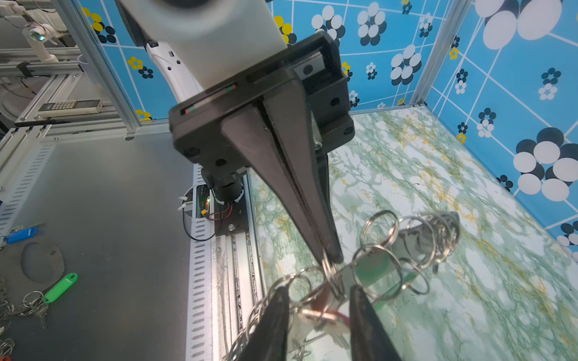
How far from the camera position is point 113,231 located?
1.781 ft

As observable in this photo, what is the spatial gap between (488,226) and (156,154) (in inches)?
34.89

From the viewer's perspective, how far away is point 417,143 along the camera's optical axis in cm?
72.2

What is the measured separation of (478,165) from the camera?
66.4cm

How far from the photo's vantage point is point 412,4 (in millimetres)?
648

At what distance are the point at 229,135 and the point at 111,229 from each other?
0.558 metres

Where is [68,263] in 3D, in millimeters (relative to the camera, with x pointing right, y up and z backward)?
(-406, -143, -505)

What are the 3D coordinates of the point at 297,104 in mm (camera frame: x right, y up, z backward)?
(5, 35, -113)

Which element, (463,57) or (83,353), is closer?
(83,353)

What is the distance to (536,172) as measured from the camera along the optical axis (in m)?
0.553

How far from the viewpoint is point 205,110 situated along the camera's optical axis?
125 mm

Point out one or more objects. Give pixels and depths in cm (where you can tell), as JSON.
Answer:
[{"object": "green tag", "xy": [384, 301]}, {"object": "blurred silver key", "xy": [340, 340], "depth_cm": 41.4}]

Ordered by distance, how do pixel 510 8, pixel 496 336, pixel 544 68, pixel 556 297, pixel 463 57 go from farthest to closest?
pixel 463 57 > pixel 510 8 > pixel 544 68 > pixel 556 297 > pixel 496 336

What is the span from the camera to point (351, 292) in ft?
0.288

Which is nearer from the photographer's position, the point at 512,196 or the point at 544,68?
the point at 544,68

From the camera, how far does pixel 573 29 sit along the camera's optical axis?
432mm

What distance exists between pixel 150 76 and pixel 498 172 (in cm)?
105.1

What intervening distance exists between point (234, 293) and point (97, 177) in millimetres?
445
